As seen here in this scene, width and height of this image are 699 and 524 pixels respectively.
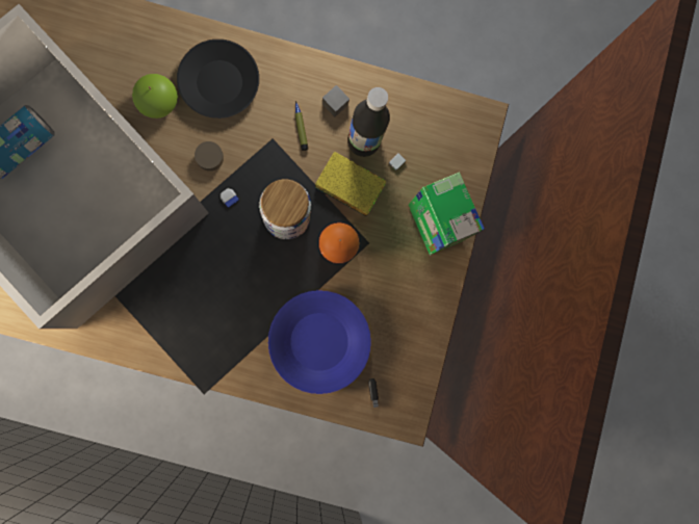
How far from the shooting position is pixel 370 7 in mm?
1908

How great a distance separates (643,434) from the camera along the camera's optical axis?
184.1 cm

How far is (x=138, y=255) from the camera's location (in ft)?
3.53

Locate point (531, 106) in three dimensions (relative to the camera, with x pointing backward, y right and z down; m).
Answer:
(-1.912, 0.509, -0.436)

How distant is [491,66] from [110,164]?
115.8 cm

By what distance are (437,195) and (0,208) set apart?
749mm

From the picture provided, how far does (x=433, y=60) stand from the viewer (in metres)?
1.91

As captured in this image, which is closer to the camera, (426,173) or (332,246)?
(332,246)

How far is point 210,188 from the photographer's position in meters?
1.20

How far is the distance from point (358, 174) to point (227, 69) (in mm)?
305

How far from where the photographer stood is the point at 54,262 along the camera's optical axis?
1.17 m

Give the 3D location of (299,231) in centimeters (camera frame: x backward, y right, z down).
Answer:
(-114.6, -8.5, -5.2)

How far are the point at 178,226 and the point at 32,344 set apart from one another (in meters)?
0.88

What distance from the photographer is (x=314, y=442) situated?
5.835 ft

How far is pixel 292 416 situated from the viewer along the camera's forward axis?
1.78 m
